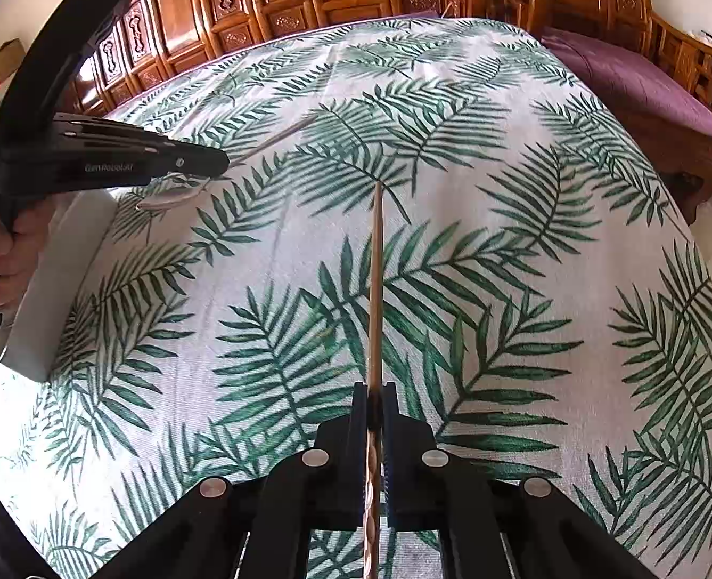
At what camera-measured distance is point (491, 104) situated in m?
0.240

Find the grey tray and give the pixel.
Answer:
(57,272)

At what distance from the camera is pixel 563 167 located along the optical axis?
7.39 inches

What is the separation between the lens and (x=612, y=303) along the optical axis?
133mm

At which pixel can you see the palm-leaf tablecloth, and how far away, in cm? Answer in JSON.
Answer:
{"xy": [534, 283], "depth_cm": 14.8}

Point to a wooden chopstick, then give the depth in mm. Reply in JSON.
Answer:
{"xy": [374, 295], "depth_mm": 149}

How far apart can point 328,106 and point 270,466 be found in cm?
29.4

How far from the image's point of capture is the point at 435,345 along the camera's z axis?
142mm

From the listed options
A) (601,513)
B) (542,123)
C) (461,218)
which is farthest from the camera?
(542,123)

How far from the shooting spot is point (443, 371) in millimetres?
135

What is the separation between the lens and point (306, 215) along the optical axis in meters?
0.200

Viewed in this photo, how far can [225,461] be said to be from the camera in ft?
0.430

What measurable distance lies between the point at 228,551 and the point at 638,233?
250 mm

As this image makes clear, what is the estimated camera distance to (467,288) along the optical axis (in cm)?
15.3

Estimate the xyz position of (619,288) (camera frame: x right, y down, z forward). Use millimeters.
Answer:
(142, -4, 136)

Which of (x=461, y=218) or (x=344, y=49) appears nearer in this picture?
(x=461, y=218)

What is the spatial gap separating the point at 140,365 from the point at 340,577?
0.535 ft

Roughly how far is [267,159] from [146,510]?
10.22 inches

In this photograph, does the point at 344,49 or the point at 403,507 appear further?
the point at 344,49

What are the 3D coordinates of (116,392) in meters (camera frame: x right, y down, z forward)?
(-0.156, 0.062, 0.163)
